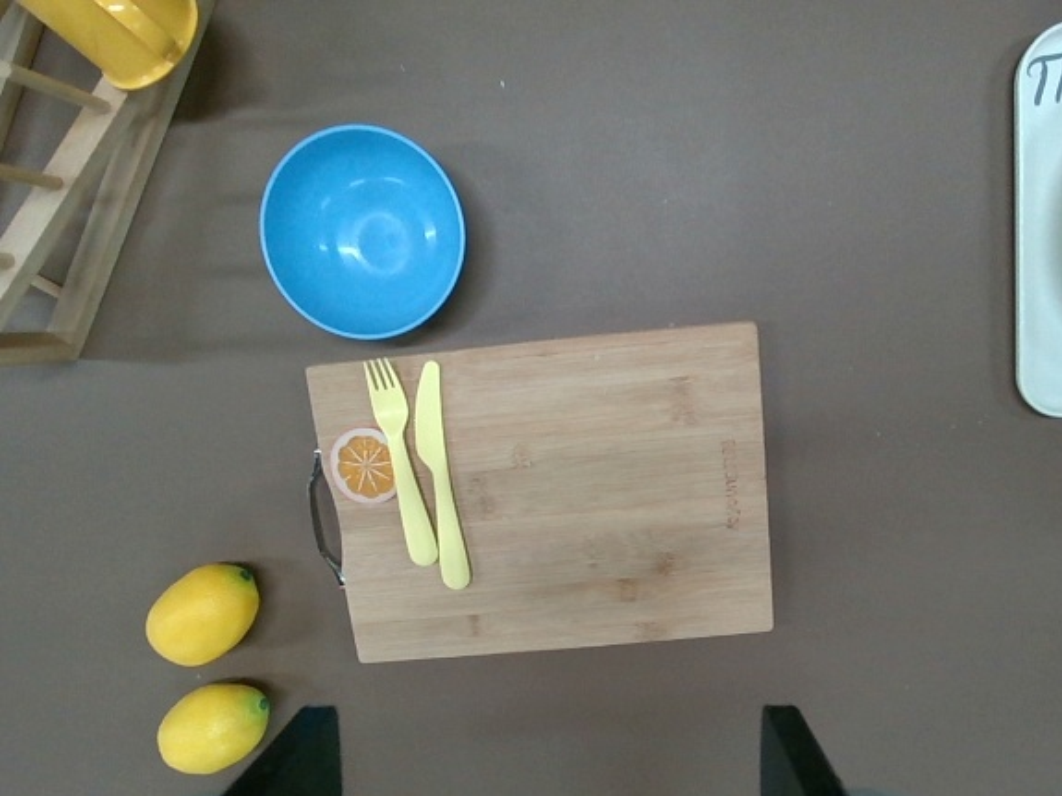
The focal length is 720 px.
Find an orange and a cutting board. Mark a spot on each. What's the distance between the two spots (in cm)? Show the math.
Orange: at (362, 471), depth ≈ 53.5 cm
Cutting board: at (610, 479), depth ≈ 53.5 cm
Gap across the image ≈ 18.5 cm
Depth gap = 53.5 − 53.5 = 0.0 cm
Straight-line distance = √(gap across the image² + depth gap²) = √(18.5² + 0.0²) = 18.5 cm
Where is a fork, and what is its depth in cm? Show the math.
Position in the image: (388, 398)
Edges: (378, 358), (430, 564)
Apparent size = √((430 − 378)² + (564 − 358)²) = 212 px
Physical size ≈ 15.9 cm
Distance = focal length × physical size ÷ apparent size = 720 × 15.9 ÷ 212 = 54.0 cm
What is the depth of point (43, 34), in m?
0.50
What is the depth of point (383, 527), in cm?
54.6
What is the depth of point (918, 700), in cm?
57.6
